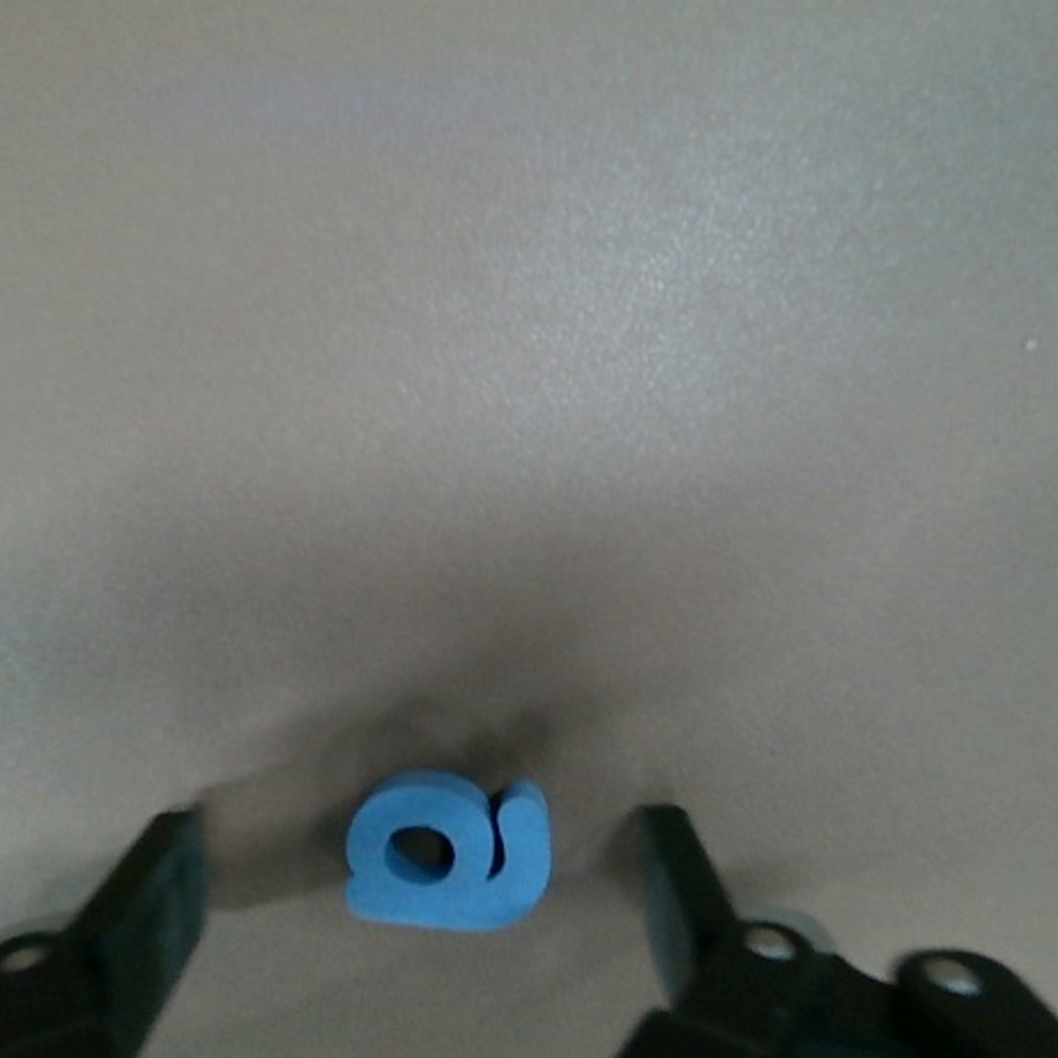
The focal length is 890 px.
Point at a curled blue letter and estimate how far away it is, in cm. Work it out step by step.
Position in the image: (493, 884)
Opposite edges: (349, 839), (550, 863)
Apparent size = √((550 − 349)² + (863 − 839)²) = 202 px
True size ≈ 3.2 cm
Depth = focal length × true size / apparent size = 890 × 3.2 / 202 = 14.1 cm
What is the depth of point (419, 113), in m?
0.140
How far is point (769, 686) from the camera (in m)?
0.144
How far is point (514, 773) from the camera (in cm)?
14.7
